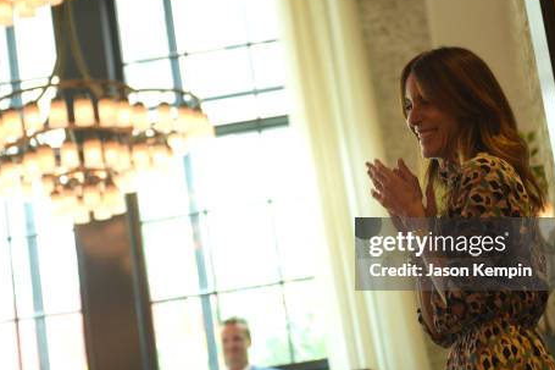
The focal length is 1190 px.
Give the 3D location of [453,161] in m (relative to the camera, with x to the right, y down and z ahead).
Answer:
(0.37, -0.05, 2.53)

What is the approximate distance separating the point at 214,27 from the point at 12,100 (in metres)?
1.80

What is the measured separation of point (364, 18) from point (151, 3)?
5.82ft

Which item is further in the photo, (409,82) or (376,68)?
(376,68)

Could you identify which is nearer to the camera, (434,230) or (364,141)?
(434,230)

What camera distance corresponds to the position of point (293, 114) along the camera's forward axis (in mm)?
8822

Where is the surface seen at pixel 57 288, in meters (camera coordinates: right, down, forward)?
(-1.70, 0.80, 9.27)

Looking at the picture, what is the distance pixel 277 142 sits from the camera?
9.54 meters

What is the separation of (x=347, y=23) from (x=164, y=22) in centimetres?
168

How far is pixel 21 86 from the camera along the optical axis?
9.71m

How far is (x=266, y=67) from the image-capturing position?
9.66 metres

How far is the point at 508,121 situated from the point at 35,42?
7771 millimetres

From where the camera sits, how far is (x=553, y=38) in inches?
139

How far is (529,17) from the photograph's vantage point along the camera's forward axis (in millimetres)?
3759

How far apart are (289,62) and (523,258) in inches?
260

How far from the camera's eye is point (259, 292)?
9.25 metres

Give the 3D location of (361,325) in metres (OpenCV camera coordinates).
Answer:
(0.59, 0.98, 8.37)

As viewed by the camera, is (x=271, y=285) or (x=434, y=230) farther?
(x=271, y=285)

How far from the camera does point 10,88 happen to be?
9.77 m

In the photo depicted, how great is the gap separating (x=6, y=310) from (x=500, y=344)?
7.45m

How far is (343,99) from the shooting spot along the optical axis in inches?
348
